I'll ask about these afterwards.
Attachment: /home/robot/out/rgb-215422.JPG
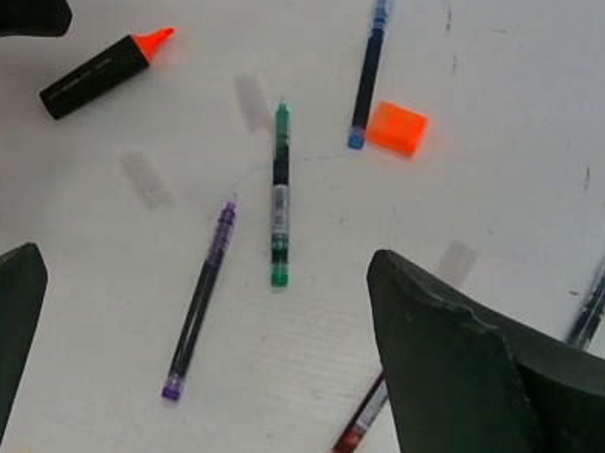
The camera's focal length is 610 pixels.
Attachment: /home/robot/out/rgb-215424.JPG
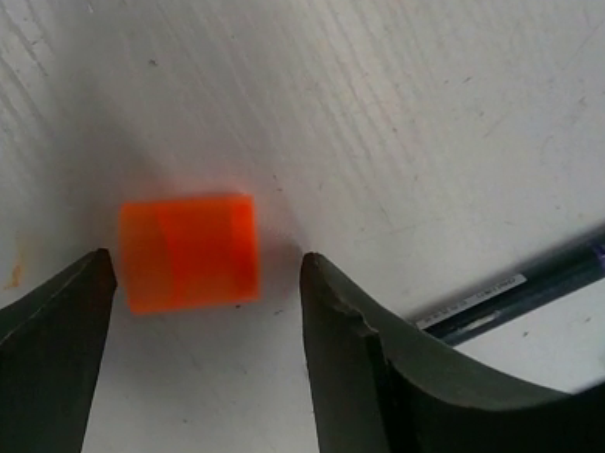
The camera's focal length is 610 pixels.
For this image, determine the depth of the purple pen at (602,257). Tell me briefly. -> The distance from the camera to the purple pen at (602,257) is 15.1 centimeters.
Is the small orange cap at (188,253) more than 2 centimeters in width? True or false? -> true
